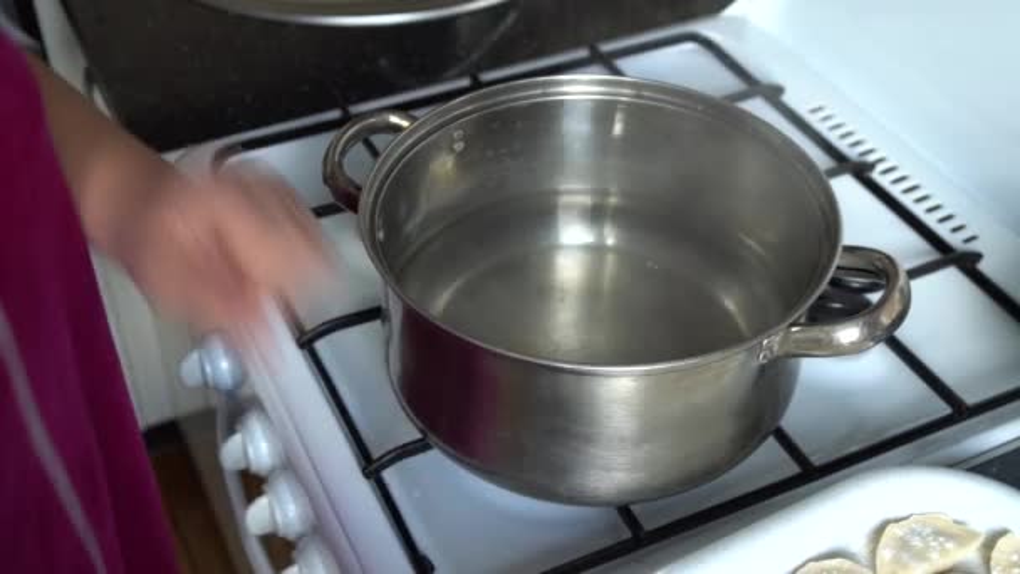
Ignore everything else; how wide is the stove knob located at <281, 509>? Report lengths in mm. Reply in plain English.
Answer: Side to side, the width of the stove knob located at <281, 509> is about 33 mm.
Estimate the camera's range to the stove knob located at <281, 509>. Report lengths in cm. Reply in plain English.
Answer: Looking through the camera, the stove knob located at <281, 509> is about 87.0 cm away.
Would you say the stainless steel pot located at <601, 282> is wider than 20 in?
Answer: No
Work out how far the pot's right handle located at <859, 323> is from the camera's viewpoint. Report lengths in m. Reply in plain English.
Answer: From the viewpoint of this photo, the pot's right handle located at <859, 323> is 0.808 m away.
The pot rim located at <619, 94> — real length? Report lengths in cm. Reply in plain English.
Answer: The overall length of the pot rim located at <619, 94> works out to 25.3 cm.
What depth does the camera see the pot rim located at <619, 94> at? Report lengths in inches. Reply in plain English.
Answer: Relative to the camera, the pot rim located at <619, 94> sits at a depth of 37.4 in.
